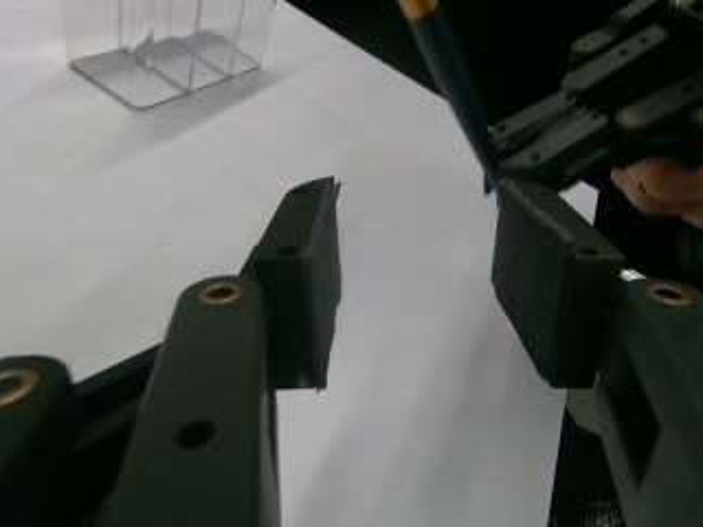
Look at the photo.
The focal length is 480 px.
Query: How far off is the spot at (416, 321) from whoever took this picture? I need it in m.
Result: 0.265 metres
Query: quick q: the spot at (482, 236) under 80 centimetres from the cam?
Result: yes
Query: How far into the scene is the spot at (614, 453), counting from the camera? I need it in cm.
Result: 7.2 centimetres
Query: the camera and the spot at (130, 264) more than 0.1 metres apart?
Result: yes
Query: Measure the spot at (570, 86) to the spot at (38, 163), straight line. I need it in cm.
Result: 24.9 centimetres
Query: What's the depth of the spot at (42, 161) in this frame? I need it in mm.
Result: 252 millimetres
